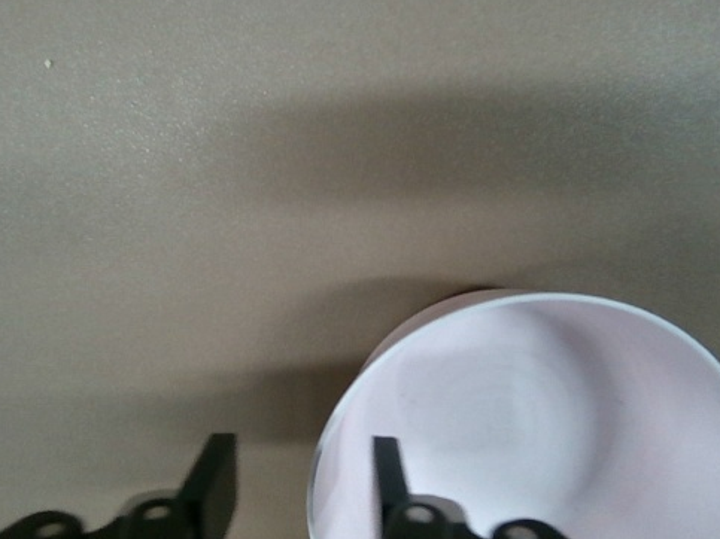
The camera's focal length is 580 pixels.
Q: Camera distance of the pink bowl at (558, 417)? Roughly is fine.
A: around 193 mm
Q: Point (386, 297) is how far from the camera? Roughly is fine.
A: around 185 mm
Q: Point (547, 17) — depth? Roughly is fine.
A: around 168 mm
